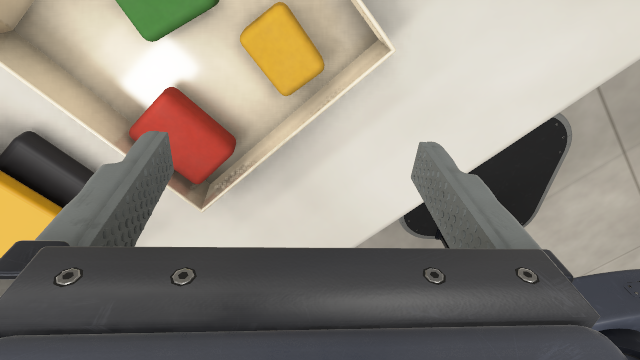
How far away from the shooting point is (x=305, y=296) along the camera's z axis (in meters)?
0.07

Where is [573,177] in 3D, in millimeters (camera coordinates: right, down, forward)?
(1020, -10, 1428)

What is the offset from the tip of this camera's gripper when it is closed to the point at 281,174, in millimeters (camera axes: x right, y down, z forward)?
(-35, 5, 253)

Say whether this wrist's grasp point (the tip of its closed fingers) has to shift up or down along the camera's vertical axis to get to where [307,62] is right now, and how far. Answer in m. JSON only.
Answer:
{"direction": "up", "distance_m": 0.092}

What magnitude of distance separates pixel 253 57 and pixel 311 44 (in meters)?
0.05

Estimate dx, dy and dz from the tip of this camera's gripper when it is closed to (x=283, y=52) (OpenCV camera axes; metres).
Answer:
(-0.021, -0.099, 0.143)

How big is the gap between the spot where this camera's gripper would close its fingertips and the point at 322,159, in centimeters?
24.7

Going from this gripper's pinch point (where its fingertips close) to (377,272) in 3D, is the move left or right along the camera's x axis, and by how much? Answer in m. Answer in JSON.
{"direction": "right", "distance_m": 0.022}

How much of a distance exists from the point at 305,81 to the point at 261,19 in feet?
0.21

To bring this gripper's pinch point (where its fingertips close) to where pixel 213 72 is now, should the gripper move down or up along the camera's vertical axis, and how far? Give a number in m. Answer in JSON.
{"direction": "up", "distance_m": 0.093}

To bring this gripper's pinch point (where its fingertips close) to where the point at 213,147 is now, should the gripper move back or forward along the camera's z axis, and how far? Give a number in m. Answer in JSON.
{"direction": "forward", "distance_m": 0.186}

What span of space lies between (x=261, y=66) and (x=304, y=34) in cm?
4.6

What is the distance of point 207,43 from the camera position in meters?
0.33

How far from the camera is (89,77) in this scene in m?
0.34

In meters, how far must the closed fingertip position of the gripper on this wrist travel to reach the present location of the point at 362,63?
0.19

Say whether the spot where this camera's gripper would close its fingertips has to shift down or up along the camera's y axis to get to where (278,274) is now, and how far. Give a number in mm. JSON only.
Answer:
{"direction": "down", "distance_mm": 30}

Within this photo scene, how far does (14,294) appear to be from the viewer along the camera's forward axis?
62 millimetres

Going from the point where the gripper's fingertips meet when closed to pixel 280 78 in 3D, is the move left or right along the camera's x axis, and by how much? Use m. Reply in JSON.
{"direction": "left", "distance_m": 0.025}

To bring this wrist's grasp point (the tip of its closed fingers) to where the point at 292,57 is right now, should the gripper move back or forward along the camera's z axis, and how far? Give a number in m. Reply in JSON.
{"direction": "forward", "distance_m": 0.146}

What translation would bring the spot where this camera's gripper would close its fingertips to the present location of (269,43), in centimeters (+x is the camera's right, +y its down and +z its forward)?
(-3.2, -10.5, 13.8)
